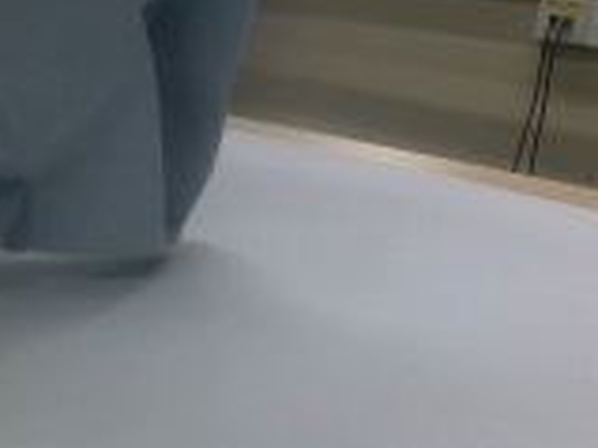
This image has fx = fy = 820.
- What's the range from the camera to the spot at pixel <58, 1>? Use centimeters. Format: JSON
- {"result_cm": 24.9}
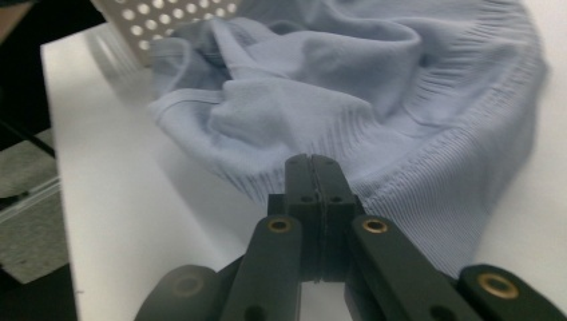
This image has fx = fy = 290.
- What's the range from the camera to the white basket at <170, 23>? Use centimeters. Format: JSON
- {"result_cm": 29.8}
